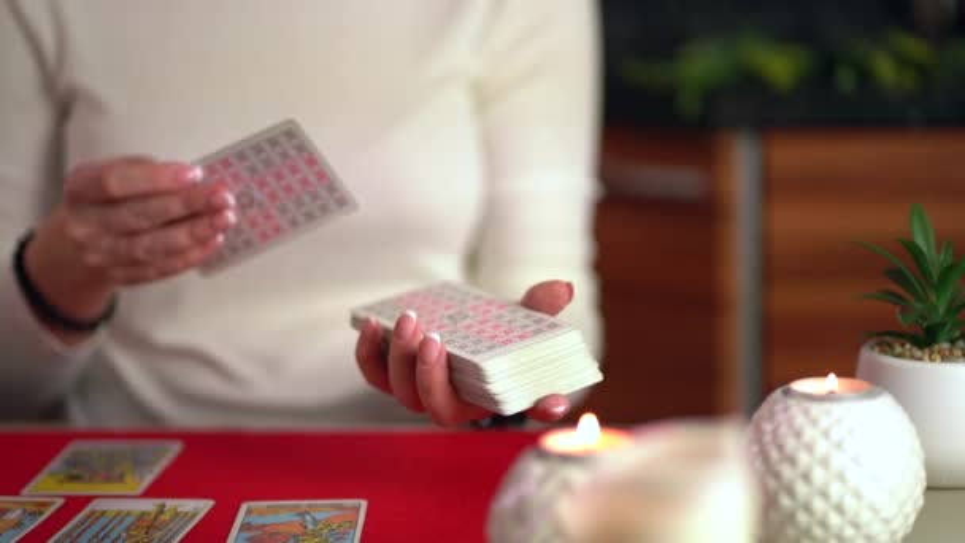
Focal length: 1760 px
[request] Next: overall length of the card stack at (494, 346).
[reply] 4.6 inches.
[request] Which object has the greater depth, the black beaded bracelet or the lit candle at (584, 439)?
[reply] The black beaded bracelet.
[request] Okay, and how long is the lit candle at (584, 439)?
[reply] 1.3 inches.
